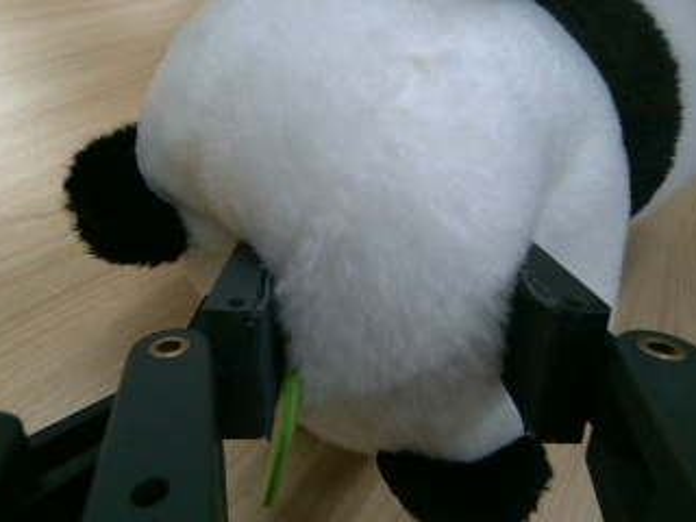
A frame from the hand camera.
What's the depth of the spot at (55, 125) in this frame?

19.3 cm

distance camera the spot at (681, 207)

28.9 cm

Can you measure the spot at (364, 175) to the spot at (55, 125)?

17.7 cm

Guess how far the spot at (392, 401) is from the lens.

8.3 cm

Estimate the camera's range to the spot at (364, 175).

7.5 cm

what is distance of the spot at (179, 133) to the camera

8.9 cm

Report the depth value at the spot at (103, 433).

7.2 cm

How far is the spot at (499, 388) from me, looking through this camera?

8.6 cm

